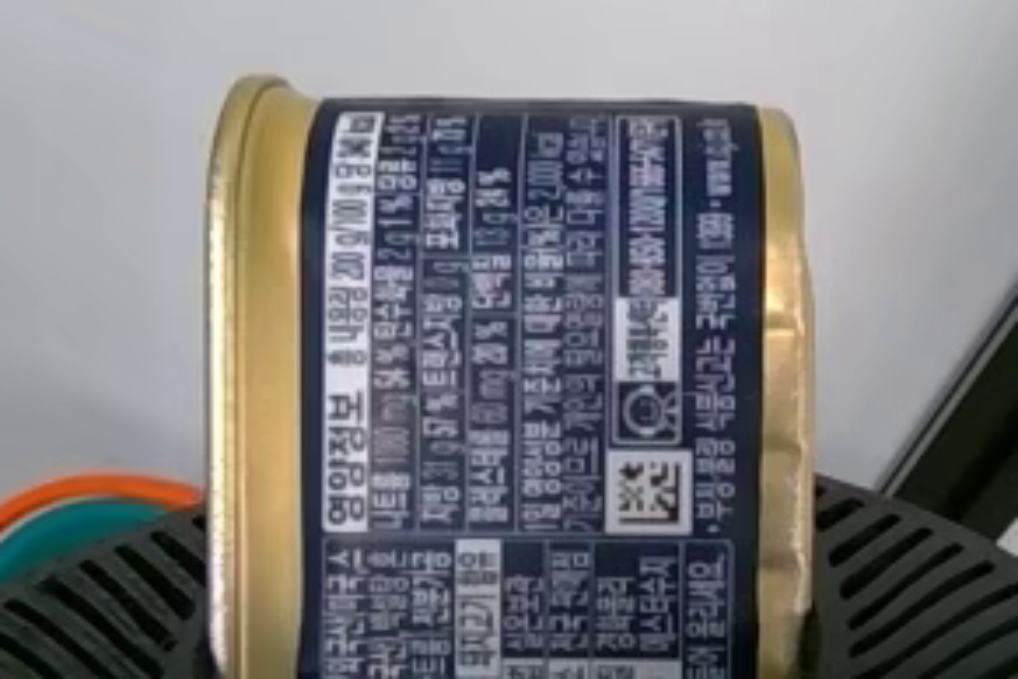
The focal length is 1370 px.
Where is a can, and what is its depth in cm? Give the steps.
Pixel: (515, 355)
Edges: (211, 607), (805, 602)
Apparent size = √((805 - 211)² + (607 - 602)²) = 594 px
True size ≈ 4.6 cm
Depth = focal length · true size / apparent size = 1370 · 4.6 / 594 = 10.6 cm
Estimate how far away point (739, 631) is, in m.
0.11
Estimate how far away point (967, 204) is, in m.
0.46
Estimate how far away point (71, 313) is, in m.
0.67
